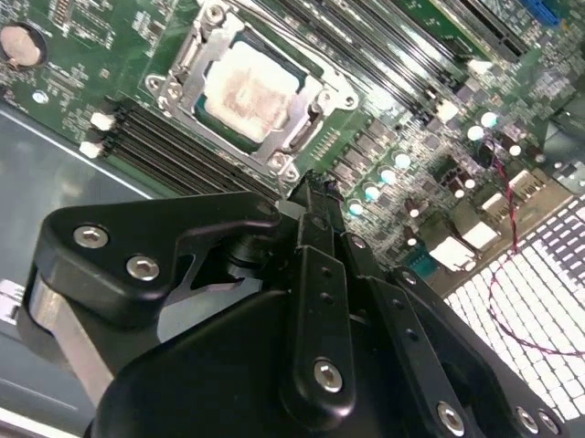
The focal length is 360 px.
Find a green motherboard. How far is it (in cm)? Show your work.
Position in the image: (398, 98)
Endpoints: (62, 135), (544, 135)
Span in the image = 544 − 62 = 482 px
Actual span ≈ 28.4 cm
Distance from the camera = focal length × actual span ÷ span in the image = 360 × 28.4 ÷ 482 = 21.2 cm
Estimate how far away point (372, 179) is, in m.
0.223
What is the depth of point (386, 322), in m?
0.084
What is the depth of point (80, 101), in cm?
20.9
